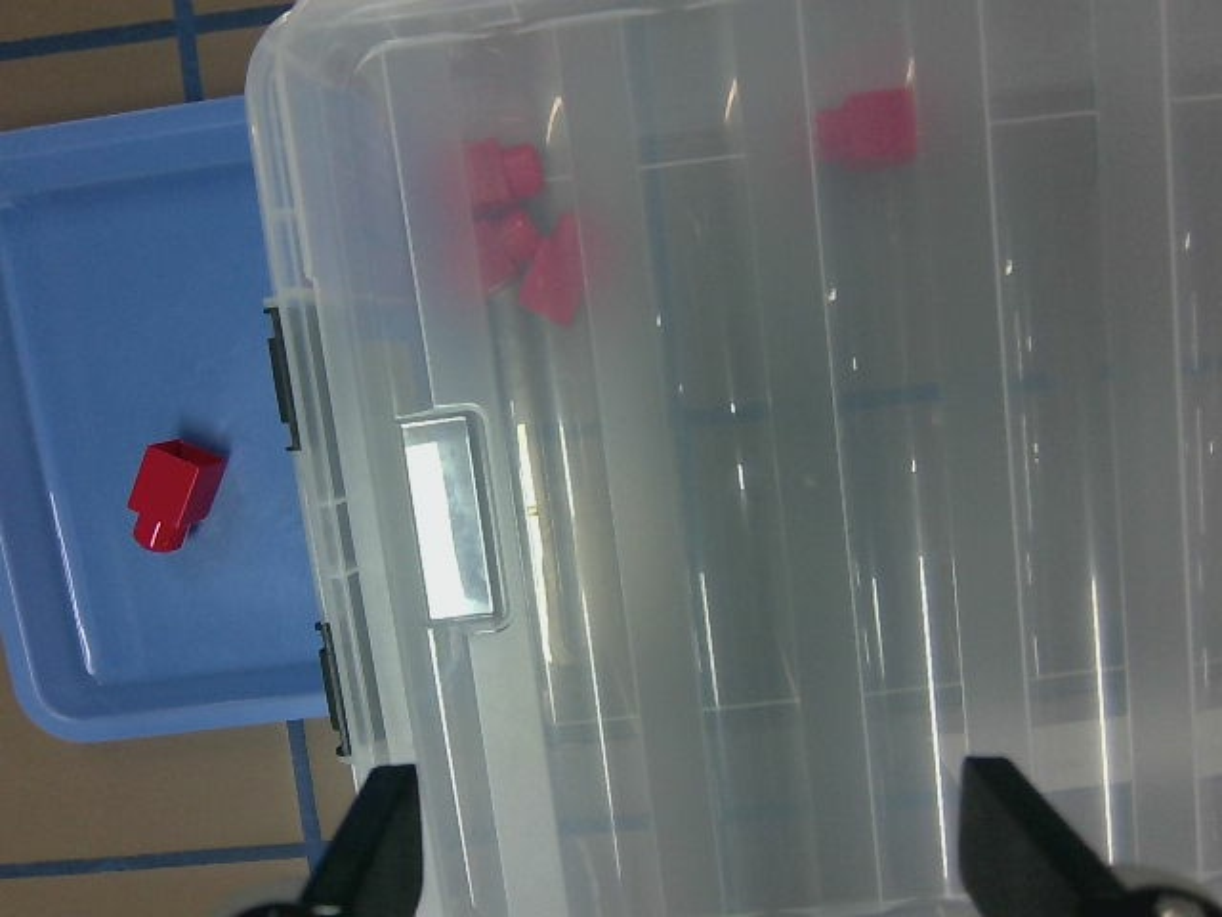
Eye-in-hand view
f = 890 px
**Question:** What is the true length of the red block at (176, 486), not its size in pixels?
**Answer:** 2.3 inches.

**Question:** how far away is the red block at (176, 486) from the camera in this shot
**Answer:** 18.5 inches.

